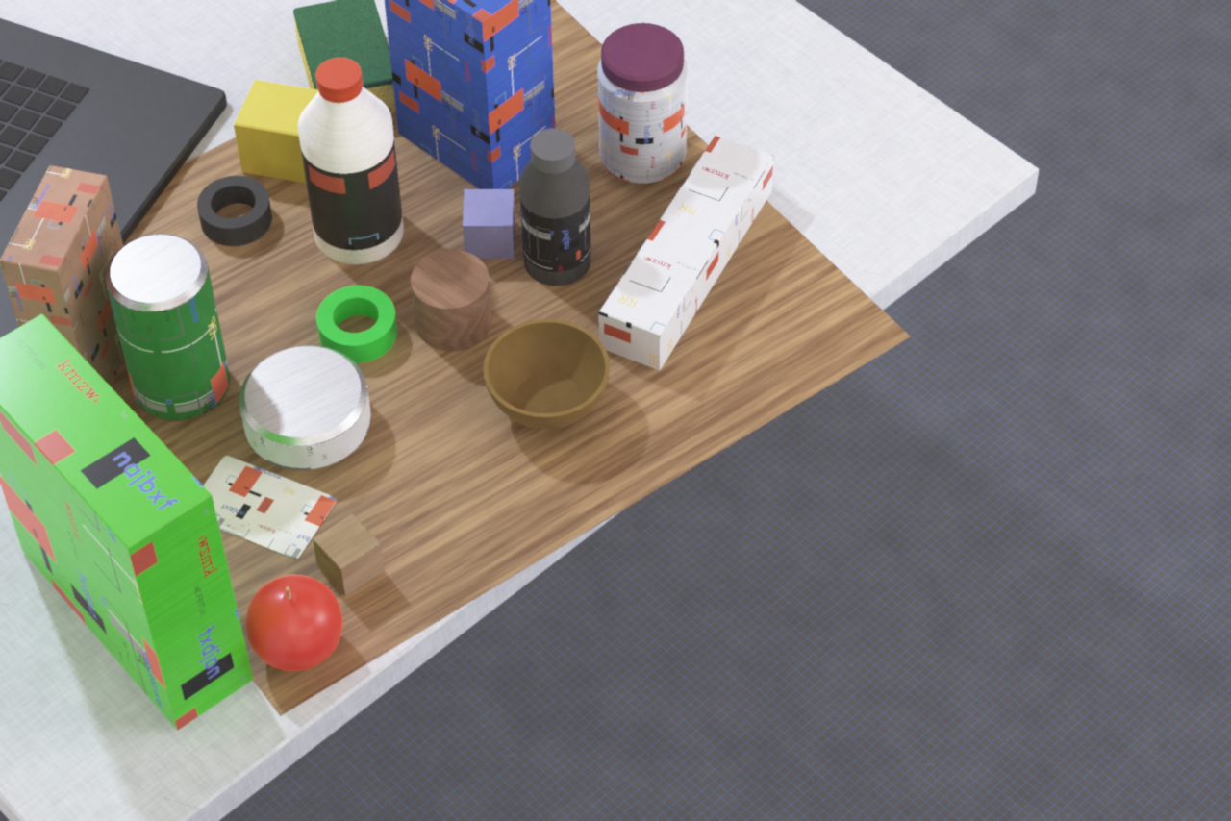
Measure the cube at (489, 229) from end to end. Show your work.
True span ≈ 4.8 cm
Edges: (489, 189), (489, 258)
Span in the image = 258 − 189 = 69 px
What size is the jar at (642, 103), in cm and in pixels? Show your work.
True span ≈ 11.7 cm
Edges: (642, 23), (642, 183)
Span in the image = 183 − 23 = 160 px
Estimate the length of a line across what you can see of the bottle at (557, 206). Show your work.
True span ≈ 4.7 cm
Edges: (520, 208), (589, 205)
Span in the image = √((589 − 520)² + (208 − 205)²) = 69 px
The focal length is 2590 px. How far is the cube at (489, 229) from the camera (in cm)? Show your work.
Distance from the camera = focal length × true span ÷ span in the image = 2590 × 4.8 ÷ 69 = 180.2 cm
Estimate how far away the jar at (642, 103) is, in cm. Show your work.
Distance from the camera = focal length × true span ÷ span in the image = 2590 × 11.7 ÷ 160 = 189.4 cm
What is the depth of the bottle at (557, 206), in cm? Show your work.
Distance from the camera = focal length × true span ÷ span in the image = 2590 × 4.7 ÷ 69 = 176.4 cm
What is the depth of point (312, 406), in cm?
170.6
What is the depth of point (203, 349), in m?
1.698
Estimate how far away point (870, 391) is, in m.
2.698
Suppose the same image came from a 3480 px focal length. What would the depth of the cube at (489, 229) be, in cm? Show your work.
Distance from the camera = focal length × true span ÷ span in the image = 3480 × 4.8 ÷ 69 = 242.1 cm
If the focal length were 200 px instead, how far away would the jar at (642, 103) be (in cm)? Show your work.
Distance from the camera = focal length × true span ÷ span in the image = 200 × 11.7 ÷ 160 = 14.6 cm
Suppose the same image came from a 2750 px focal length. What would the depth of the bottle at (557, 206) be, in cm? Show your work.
Distance from the camera = focal length × true span ÷ span in the image = 2750 × 4.7 ÷ 69 = 187.3 cm
